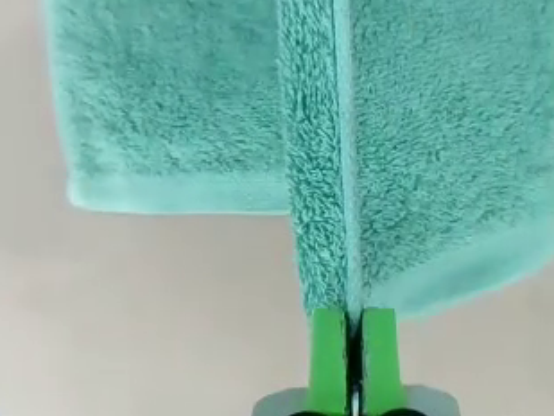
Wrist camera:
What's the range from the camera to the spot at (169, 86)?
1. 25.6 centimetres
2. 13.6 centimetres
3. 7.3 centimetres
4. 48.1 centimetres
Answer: 1
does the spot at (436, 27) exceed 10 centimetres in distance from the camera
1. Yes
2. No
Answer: 1
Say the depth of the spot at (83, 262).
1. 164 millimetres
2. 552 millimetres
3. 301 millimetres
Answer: 3
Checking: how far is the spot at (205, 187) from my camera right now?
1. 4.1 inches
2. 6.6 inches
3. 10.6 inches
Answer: 3
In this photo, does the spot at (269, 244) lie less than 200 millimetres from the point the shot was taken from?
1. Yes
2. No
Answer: 2
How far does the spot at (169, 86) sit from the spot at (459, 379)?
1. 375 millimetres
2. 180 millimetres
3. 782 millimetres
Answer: 2
